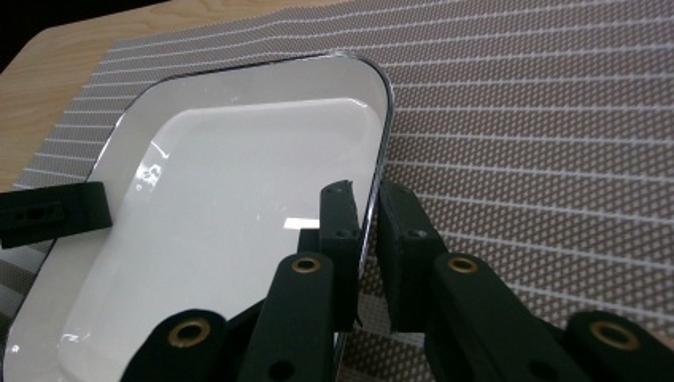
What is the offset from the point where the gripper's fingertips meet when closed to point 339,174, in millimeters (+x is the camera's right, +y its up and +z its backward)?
(-8, 13, -17)

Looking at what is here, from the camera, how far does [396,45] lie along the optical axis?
163mm

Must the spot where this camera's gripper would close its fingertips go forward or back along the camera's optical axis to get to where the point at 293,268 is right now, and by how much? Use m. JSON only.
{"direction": "back", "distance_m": 0.044}

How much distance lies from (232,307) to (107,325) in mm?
73

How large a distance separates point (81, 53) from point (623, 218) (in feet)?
1.319

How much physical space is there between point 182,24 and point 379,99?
21.0 cm

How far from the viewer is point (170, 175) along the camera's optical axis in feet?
0.578

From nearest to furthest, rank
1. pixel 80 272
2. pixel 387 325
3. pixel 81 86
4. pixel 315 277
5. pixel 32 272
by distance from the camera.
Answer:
1. pixel 315 277
2. pixel 387 325
3. pixel 80 272
4. pixel 32 272
5. pixel 81 86

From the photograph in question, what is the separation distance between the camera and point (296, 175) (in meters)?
0.140

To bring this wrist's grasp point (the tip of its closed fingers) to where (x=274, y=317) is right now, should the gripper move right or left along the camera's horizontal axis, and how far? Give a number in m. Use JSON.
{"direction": "left", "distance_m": 0.019}

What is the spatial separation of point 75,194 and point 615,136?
21.1 centimetres

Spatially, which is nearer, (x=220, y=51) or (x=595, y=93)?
(x=595, y=93)

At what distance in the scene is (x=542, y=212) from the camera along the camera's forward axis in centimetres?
10.5

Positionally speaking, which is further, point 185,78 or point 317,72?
point 185,78

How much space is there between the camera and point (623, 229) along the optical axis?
0.096m

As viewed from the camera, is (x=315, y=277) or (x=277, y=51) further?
(x=277, y=51)

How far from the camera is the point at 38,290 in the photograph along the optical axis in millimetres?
147

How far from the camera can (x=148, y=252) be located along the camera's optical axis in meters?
0.160

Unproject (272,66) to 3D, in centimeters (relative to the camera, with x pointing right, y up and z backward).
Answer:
(-2.7, 5.4, -14.9)

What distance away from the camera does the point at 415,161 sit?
0.130 m

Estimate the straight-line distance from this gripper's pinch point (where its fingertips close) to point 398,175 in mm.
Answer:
26

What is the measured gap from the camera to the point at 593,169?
0.106 metres

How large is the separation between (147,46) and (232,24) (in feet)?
0.278

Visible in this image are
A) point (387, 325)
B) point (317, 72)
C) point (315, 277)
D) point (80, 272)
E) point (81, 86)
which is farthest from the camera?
point (81, 86)

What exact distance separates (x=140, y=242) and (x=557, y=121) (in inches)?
7.15

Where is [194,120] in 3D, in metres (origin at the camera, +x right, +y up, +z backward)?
(-0.076, 0.038, -0.186)

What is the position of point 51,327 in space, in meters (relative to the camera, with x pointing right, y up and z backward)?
(-0.125, -0.060, -0.151)
